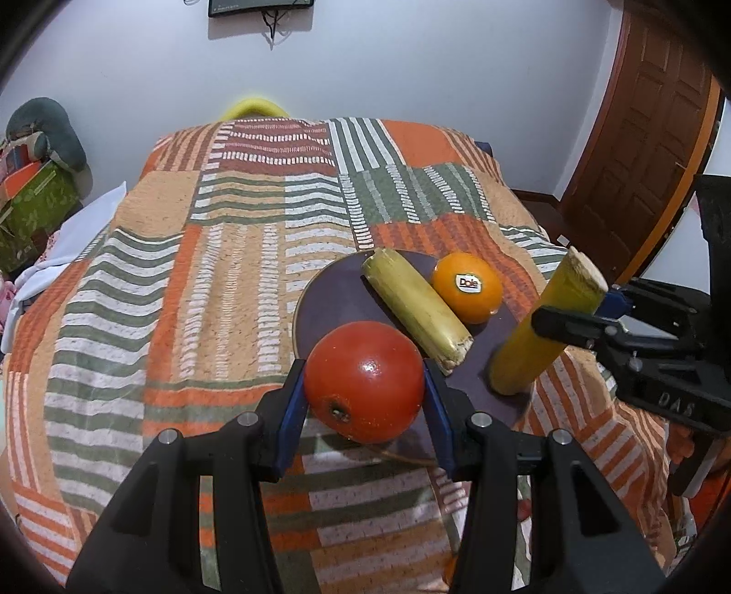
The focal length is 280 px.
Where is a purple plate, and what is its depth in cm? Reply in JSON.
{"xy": [329, 297], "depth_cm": 21.5}
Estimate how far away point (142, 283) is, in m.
0.206
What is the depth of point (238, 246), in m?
0.267
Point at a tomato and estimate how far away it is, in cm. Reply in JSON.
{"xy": [364, 381], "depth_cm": 8.9}
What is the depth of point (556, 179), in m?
1.671
